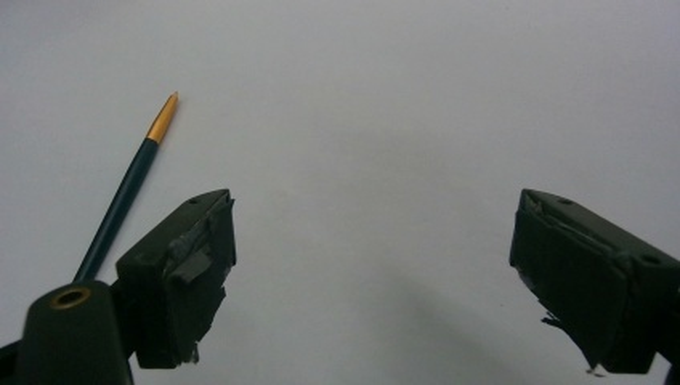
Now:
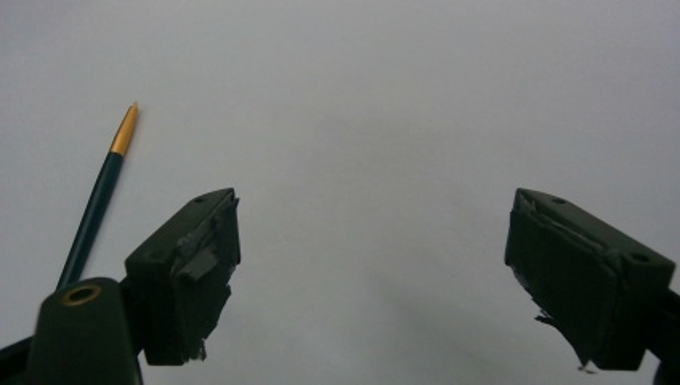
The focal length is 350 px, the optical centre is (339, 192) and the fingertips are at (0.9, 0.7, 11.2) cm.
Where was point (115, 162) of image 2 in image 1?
[150, 149]
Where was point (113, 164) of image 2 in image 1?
[147, 151]
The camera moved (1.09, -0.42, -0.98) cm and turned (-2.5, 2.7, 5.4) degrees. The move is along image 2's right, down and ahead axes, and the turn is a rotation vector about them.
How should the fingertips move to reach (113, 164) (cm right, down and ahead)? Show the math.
In image 1: (147, 151)
Lens distortion: small
With the camera's turn undone = (147, 151) rotated by (2.5, -2.7, -5.4) degrees = (120, 154)
Shift in y = 154 − 164 = -10 px
Pixels from centre = 154 − 192 = -38 px
Depth = (focal length × move down − pixels from centre × move ahead) ÷ shift = (350 × (-0.42) − (-38) × (-0.98)) ÷ (-10) = (-147 − 37.24) ÷ (-10) = -184.24 ÷ (-10) = 18.4 cm
Right of the camera = (x − centre x) × depth ÷ focal length = (113 − 339) × 18.4 ÷ 350 = -11.9 cm
Down from the camera = (y − centre y) × depth ÷ focal length = (164 − 192) × 18.4 ÷ 350 = -1.5 cm
Offset = (right, down, depth) − fingertips = (-11.9, -1.5, 18.4) − (0.9, 0.7, 11.2) = (-12.8, -2.2, 7.2) cm
Is that point where the fingertips would close? no
